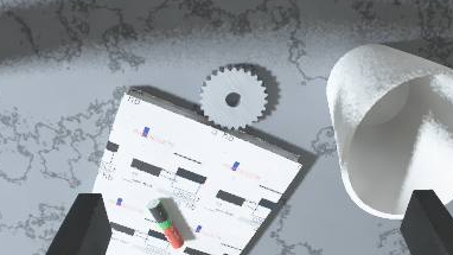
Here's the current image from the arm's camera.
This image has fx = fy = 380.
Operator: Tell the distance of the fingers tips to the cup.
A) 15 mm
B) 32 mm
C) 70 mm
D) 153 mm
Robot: D)
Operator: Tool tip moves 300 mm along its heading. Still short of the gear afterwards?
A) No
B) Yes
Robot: A)
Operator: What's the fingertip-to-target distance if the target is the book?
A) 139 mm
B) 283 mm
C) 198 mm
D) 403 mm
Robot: A)
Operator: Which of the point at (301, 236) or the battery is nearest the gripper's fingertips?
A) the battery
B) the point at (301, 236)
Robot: A)
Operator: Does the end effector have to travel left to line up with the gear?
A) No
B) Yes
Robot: B)
